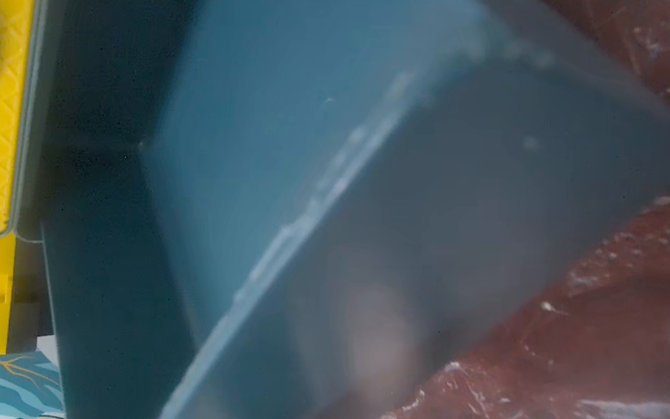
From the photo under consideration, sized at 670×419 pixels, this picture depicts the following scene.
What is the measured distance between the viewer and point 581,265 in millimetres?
160

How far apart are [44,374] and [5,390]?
0.051 m

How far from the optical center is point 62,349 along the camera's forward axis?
0.179m

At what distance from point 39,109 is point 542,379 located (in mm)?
202

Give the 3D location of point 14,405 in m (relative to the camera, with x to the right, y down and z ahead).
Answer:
(-0.460, 0.262, 0.614)

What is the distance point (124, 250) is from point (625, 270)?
20.5 cm

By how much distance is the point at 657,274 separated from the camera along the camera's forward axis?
0.145 metres

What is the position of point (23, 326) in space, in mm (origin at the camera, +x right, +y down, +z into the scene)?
(-344, 121, 473)

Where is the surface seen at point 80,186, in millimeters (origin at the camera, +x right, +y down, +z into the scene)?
(-132, -11, 225)

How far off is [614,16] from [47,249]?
0.238 m

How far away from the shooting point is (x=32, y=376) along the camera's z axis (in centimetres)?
64.0

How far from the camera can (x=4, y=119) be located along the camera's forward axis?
0.155 m

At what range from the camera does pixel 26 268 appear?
46.5cm

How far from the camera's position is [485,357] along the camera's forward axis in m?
0.185

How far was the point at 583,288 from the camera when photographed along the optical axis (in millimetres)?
160

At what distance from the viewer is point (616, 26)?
0.516 ft
